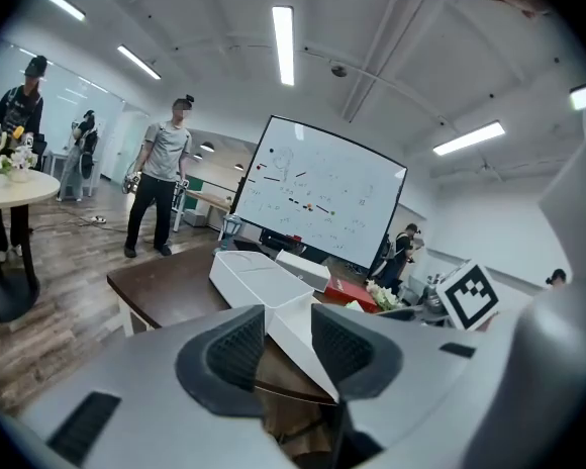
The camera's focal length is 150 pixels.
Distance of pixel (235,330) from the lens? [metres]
0.075 metres.

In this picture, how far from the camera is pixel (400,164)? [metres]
0.996 metres.

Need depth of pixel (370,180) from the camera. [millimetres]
1029 millimetres.

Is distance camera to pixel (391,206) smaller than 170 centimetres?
Yep.

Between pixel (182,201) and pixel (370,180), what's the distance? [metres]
2.561 metres.

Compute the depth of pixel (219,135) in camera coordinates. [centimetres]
298.4 centimetres.

